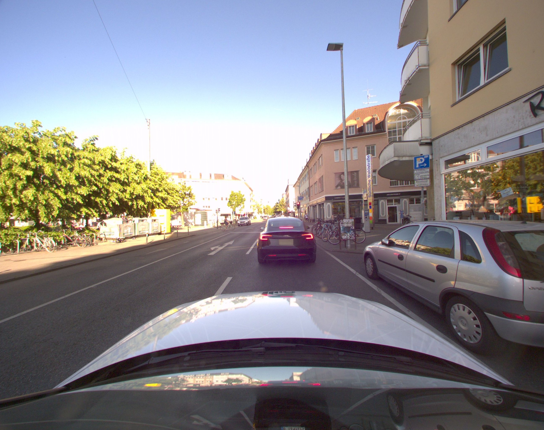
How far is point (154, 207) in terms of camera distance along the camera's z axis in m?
20.0

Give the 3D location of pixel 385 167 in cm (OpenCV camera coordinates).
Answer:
(556, -229, 1030)

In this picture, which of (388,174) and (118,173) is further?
(118,173)

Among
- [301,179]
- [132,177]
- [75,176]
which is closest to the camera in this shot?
[75,176]

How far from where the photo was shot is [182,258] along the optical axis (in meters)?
7.63

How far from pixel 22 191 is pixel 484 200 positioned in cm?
2054

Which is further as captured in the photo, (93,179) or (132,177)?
(132,177)

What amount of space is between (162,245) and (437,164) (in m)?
14.9

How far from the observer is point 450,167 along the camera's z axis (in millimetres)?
8160

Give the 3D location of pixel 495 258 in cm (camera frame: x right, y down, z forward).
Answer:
(229, 46, 212)

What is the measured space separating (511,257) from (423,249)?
88 centimetres

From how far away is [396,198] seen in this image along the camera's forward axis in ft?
81.2

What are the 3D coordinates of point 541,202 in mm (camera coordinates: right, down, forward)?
(6989, -283, 5359)

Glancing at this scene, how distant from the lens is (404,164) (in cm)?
956

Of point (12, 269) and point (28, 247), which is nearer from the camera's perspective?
point (12, 269)

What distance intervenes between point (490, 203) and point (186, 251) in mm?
11770

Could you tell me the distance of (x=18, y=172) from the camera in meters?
9.45

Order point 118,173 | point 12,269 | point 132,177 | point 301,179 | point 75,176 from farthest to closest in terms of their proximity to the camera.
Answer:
1. point 301,179
2. point 132,177
3. point 118,173
4. point 75,176
5. point 12,269

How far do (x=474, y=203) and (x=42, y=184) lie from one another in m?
20.0

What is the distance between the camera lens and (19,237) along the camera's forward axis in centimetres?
1015

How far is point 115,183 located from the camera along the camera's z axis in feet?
48.7

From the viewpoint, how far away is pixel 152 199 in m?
19.4

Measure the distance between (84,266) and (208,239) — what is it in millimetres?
7719
